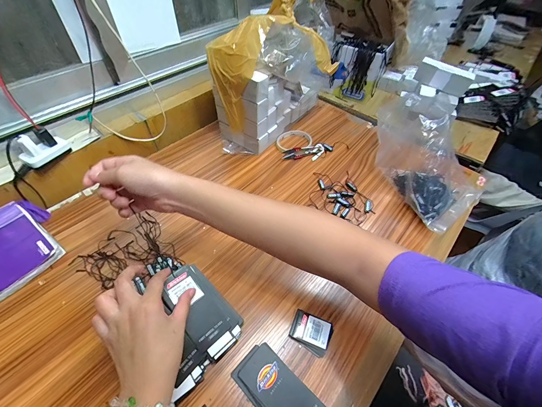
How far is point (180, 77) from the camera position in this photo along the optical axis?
0.642 meters

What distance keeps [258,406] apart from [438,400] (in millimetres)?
282

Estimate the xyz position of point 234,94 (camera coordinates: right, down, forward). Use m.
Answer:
(-0.075, -0.224, 0.514)

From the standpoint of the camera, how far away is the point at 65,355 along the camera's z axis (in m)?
0.345

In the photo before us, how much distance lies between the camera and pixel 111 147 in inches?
21.14

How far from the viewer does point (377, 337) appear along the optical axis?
13.84 inches

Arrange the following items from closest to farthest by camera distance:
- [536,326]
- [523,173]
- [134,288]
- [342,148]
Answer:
[536,326]
[134,288]
[342,148]
[523,173]

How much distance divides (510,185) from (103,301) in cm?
122.8

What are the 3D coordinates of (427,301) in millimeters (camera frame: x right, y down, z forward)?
(136, 85, 218)

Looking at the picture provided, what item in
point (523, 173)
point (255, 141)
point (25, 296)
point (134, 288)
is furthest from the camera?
point (523, 173)

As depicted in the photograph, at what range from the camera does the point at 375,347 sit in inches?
13.55

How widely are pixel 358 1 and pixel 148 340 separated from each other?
821 mm

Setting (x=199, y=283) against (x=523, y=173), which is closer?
(x=199, y=283)

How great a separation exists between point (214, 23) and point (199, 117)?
0.283 m

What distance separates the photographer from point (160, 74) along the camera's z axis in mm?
644

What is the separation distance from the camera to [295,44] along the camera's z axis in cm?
47.3

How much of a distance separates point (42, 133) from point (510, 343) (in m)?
0.674

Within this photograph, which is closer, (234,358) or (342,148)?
(234,358)

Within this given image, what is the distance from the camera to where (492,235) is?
105.3 centimetres

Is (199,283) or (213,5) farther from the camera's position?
(213,5)

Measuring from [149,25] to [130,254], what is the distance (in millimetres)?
507

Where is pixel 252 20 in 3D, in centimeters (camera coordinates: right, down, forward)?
(-3.3, -32.7, 44.9)

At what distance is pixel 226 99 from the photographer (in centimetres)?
53.8
